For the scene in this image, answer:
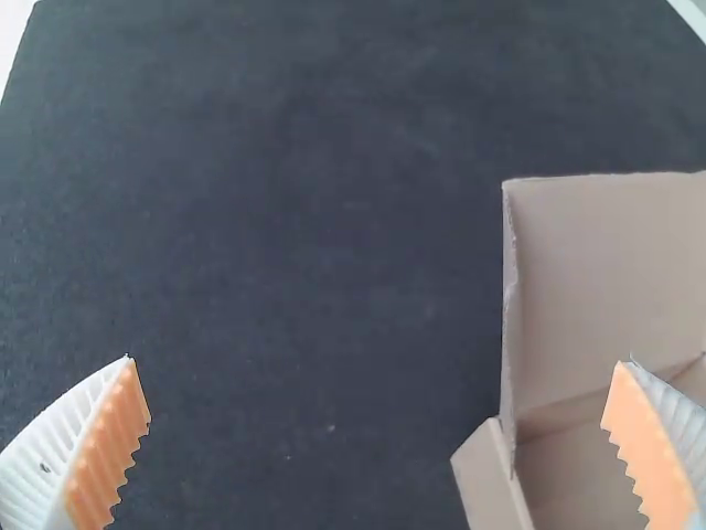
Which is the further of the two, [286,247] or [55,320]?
[286,247]

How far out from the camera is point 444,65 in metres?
0.616

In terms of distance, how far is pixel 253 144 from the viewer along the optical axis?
20.18 inches

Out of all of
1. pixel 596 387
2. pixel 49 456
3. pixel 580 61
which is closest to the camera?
pixel 49 456

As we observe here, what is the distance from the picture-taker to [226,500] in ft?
1.162

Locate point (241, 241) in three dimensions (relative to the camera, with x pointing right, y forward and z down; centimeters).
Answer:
(-10.7, 45.9, -2.7)

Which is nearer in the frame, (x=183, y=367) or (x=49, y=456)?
(x=49, y=456)

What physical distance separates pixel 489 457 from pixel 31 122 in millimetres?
511

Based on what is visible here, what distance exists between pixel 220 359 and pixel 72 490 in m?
0.327

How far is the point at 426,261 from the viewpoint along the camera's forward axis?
476 millimetres

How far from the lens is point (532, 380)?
323 mm

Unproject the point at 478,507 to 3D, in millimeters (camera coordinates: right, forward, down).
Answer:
(61, 350, 143)

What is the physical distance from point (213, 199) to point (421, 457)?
25.9 centimetres

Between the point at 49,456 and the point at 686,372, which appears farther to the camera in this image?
the point at 686,372

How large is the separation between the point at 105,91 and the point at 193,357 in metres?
0.308

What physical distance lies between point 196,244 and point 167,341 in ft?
0.277

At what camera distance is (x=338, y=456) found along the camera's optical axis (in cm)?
38.4

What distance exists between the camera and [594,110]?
623mm

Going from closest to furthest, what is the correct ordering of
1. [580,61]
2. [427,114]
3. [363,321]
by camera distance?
[363,321]
[427,114]
[580,61]

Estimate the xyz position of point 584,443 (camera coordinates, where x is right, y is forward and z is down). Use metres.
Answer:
(0.149, 0.410, 0.123)

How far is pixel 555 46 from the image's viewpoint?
68.2 centimetres

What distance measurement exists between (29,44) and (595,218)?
64.1 centimetres

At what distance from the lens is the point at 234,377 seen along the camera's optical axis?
1.314 feet
